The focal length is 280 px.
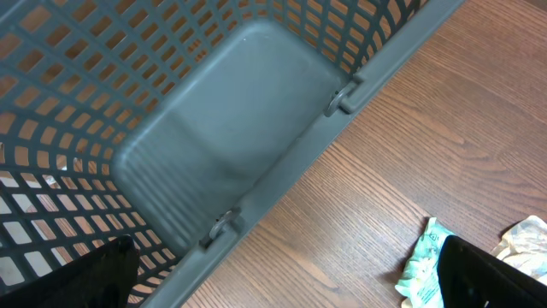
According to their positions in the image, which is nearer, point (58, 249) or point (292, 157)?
point (292, 157)

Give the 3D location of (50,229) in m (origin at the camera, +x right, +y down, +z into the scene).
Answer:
(-0.216, 0.072, 0.264)

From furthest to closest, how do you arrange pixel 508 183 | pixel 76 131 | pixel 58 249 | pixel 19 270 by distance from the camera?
pixel 508 183 → pixel 76 131 → pixel 58 249 → pixel 19 270

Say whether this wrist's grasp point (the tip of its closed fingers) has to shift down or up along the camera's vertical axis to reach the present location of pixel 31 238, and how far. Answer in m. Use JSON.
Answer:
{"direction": "down", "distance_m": 0.039}

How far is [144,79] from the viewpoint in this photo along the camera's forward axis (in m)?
0.389

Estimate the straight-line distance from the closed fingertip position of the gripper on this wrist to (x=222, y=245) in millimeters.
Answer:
61

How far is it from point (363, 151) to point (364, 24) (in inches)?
7.10

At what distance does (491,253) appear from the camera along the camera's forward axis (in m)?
0.370

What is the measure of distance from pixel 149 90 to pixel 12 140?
171mm

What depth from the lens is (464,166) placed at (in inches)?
15.79

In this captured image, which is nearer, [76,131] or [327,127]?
[327,127]

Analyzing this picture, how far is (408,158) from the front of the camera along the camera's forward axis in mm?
413

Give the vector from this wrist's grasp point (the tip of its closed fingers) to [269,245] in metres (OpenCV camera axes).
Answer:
(-0.007, 0.100, 0.316)

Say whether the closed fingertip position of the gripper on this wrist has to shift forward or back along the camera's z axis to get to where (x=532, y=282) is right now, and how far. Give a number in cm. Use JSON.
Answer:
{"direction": "back", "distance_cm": 3.2}

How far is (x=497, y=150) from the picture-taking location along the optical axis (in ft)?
1.313

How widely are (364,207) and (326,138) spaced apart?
0.933 feet

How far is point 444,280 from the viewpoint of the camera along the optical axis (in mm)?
88

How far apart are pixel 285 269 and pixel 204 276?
280 mm

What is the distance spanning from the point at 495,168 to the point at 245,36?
1.412 ft

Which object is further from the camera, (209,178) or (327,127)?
(209,178)

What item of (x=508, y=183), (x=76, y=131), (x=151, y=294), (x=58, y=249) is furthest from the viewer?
(x=508, y=183)

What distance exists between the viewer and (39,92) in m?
0.298

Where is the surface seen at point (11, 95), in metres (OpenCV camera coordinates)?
(-0.263, -0.059, 0.274)

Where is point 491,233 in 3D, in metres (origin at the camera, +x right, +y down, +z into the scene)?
(0.297, 0.108, 0.378)

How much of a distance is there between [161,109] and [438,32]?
1.534 feet

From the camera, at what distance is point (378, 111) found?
1.422ft

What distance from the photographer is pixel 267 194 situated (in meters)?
0.149
